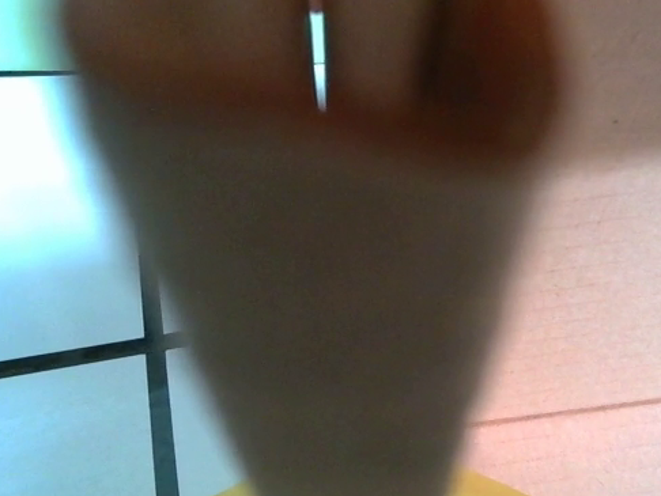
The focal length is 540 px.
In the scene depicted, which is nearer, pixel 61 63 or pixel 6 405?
pixel 6 405

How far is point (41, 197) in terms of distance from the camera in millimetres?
139

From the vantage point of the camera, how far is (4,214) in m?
0.135

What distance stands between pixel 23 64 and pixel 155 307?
0.096 m

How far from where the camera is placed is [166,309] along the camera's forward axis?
121mm

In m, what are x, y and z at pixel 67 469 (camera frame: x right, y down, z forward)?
(-0.048, 0.040, 0.098)

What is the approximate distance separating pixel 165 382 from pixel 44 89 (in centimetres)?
10.5

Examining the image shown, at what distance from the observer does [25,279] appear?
123mm

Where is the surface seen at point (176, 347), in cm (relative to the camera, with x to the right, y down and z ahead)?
(-3.3, 2.1, 11.5)

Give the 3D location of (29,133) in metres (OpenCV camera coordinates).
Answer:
(-0.082, -0.031, 0.153)

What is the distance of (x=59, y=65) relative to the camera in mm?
171

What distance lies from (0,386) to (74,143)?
7.2cm

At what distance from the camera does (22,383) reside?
108mm

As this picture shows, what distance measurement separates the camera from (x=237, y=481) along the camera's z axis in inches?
3.89

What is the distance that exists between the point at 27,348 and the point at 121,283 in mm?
23

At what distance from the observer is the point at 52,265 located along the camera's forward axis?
12.6 cm

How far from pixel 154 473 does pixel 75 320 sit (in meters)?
0.039

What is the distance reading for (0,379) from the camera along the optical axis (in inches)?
4.25
